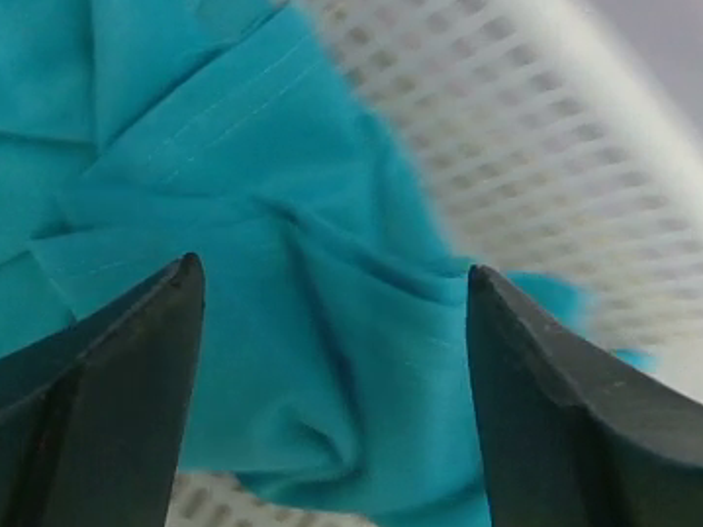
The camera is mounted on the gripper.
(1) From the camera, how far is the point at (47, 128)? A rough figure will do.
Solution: 22 centimeters
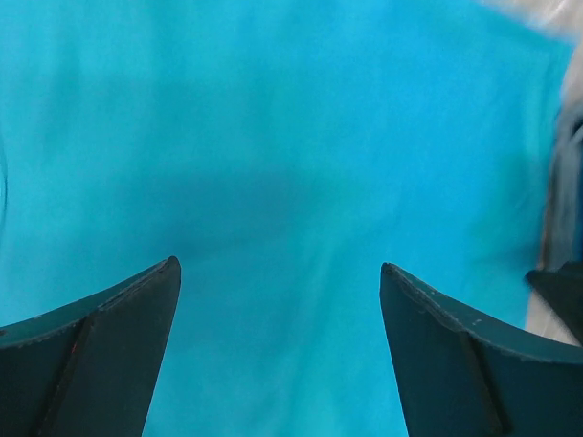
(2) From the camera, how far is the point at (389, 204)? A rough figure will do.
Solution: 31 centimeters
